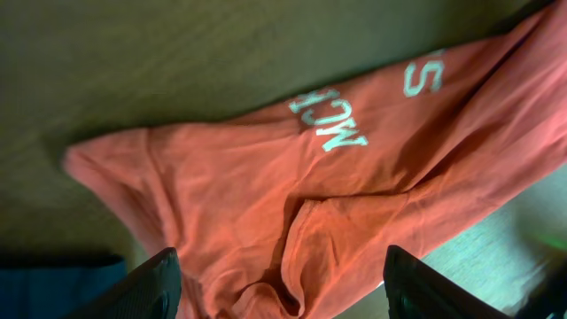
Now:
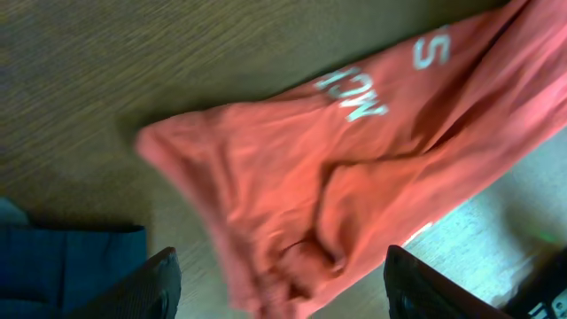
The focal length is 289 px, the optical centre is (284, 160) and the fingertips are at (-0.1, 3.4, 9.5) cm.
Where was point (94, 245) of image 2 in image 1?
[61, 282]
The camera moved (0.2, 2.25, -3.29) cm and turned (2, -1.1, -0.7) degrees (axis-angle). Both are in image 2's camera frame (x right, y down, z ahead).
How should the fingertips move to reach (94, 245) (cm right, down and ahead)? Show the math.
Same point in image 1: (61, 282)
Lens distortion: small
Corrected for the turn = (61, 282) rotated by (-2, 1.1, 0.7) degrees = (65, 289)
Parallax in y = 289 − 245 = 44 px
Pixels from centre = 289 − 160 = 129 px
Depth = (focal length × move down − pixels from centre × move ahead) ÷ parallax = (289 × 2.25 − 129 × (-3.29)) ÷ 44 = (650.25 − (-424.41)) ÷ 44 = 1074.66 ÷ 44 = 24.4 cm
Right of the camera ≈ -16.3 cm
Down from the camera ≈ 7.3 cm
From the fingertips = (right, down, depth) − fingertips = (-16.3, 7.3, 24.4) − (-0.1, 3.4, 9.5) = (-16.2, 3.9, 14.9) cm
Is that point where the fingertips would close? no
